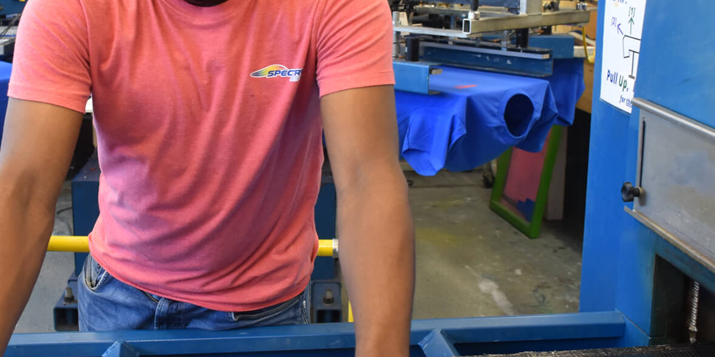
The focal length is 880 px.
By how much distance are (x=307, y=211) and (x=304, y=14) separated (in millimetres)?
311

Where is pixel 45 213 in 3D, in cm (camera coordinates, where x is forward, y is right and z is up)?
(95, -34, -4)

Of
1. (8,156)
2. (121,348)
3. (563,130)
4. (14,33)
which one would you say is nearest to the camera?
(8,156)

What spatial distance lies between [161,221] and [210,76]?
0.22 metres

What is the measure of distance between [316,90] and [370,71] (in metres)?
0.13

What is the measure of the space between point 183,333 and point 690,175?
26.9 inches

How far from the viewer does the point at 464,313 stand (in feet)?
10.9

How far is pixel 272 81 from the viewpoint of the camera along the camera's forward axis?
110 cm

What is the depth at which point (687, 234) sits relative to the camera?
110cm

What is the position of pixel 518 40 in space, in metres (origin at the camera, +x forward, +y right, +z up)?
(3.04, 0.54, 0.47)

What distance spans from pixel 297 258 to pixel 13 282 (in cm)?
46

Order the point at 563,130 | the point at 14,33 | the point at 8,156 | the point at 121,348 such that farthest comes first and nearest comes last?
the point at 563,130 > the point at 14,33 > the point at 121,348 > the point at 8,156

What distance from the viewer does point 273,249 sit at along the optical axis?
4.05ft

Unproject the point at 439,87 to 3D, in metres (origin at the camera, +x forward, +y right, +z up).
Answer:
(2.74, 0.25, 0.28)

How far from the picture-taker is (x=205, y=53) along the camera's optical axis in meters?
1.08

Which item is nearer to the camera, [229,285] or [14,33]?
[229,285]

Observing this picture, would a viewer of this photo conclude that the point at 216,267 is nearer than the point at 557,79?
Yes

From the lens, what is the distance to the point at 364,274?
3.08 ft

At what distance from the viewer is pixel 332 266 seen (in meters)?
2.79

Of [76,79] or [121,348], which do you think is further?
[121,348]

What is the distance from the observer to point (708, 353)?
3.80 feet

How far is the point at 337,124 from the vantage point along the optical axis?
1028mm

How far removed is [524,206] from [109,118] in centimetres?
342
